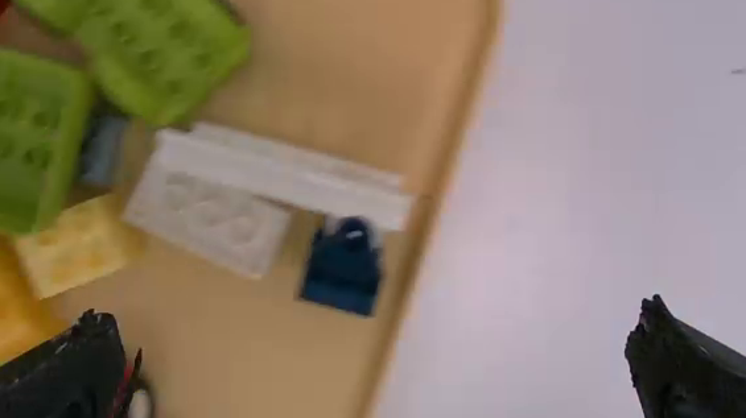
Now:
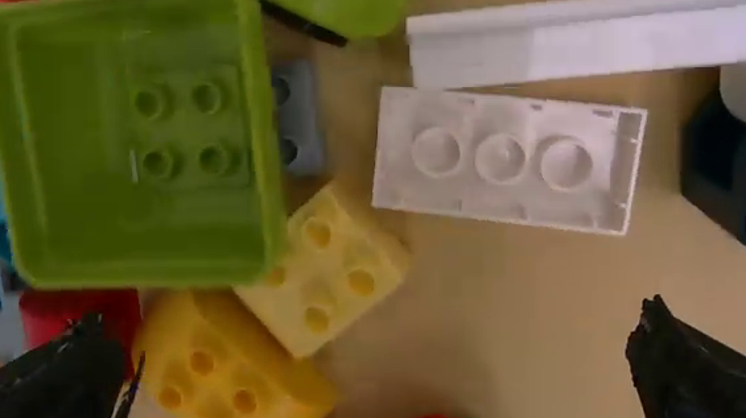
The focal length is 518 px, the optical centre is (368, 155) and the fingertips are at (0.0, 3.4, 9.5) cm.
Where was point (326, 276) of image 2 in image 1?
[75, 250]
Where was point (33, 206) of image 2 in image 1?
out of view
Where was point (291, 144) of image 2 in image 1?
[90, 163]
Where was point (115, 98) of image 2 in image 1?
out of view
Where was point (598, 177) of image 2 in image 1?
[255, 243]
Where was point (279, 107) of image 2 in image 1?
[90, 139]
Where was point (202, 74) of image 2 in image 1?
[46, 106]
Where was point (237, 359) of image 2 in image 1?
out of view
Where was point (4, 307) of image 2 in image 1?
out of view
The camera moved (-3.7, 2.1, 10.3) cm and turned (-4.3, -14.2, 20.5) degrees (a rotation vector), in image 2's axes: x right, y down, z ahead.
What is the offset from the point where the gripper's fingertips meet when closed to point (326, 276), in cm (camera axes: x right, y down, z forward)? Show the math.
Same point in image 1: (75, 250)
Lens distortion: small
Without the rotation = (75, 250) rotated by (4.3, 14.2, -20.5) degrees = (265, 269)
Shift in x = 265 - 326 = -61 px
Pixels from centre = 265 - 368 = -103 px
Depth = (focal length · move right - pixels from centre · move ahead) / shift = (518 · (-3.7) - (-103) · 10.3) / (-61) = (-1916.6 - (-1060.9)) / (-61) = -855.7 / (-61) = 14.0 cm
Right of the camera = (x - centre x) · depth / focal length = (326 - 368) · 14.0 / 518 = -1.1 cm
Down from the camera = (y - centre y) · depth / focal length = (276 - 155) · 14.0 / 518 = 3.3 cm
Offset = (right, down, depth) - fingertips = (-1.1, 3.3, 14.0) - (0.0, 3.4, 9.5) = (-1.1, -0.1, 4.5) cm
Would closing now pinch that exact spot? no
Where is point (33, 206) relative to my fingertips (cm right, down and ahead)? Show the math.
Same point in image 1: out of view, so can't triangulate
Estimated depth ≈ 12.5 cm
Right of the camera = (x - centre x) · depth / focal length = (33 - 368) · 12.5 / 518 = -8.1 cm
Down from the camera = (y - centre y) · depth / focal length = (206 - 155) · 12.5 / 518 = 1.2 cm
Offset = (right, down, depth) - fingertips = (-8.1, 1.2, 12.5) - (0.0, 3.4, 9.5) = (-8.1, -2.2, 3.0) cm
Would closing now pinch that exact spot? no
